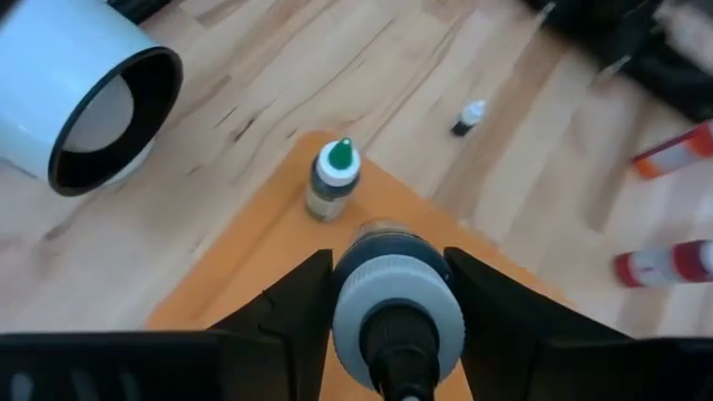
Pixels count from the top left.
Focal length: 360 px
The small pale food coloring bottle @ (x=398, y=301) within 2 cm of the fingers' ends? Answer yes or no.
no
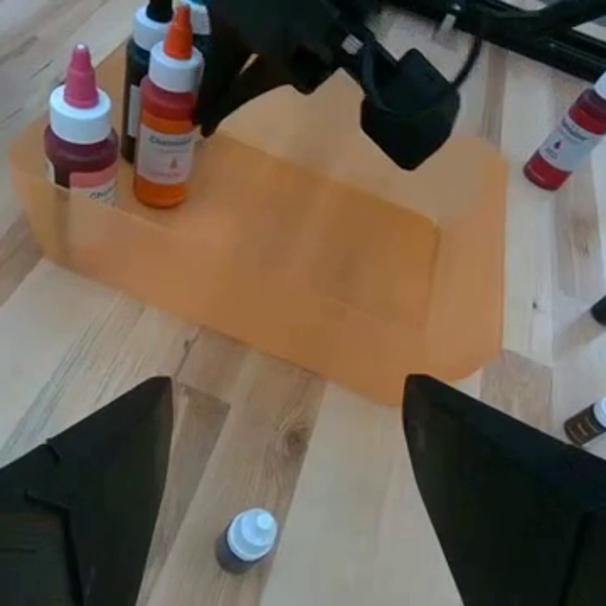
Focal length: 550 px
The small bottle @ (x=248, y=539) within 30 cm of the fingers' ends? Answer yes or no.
yes
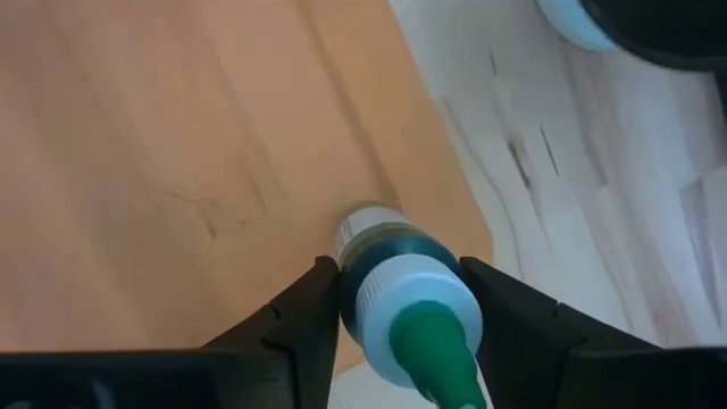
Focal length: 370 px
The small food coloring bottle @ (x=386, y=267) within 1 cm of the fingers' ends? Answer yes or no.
no
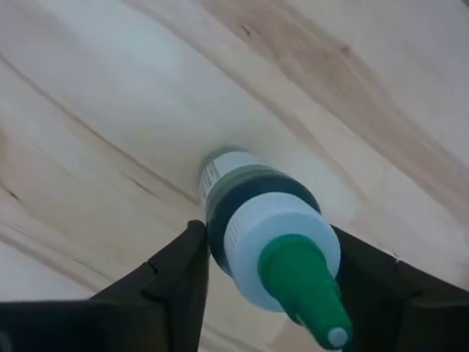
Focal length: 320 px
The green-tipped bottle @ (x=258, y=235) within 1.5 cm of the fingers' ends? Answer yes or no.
no
